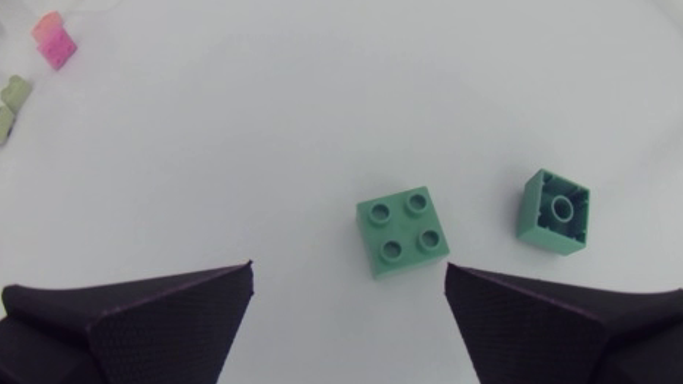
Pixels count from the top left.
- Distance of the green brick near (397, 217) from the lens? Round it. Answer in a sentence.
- The estimated depth of the green brick near (397, 217) from the camera is 0.14 meters.
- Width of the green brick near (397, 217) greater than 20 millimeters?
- yes
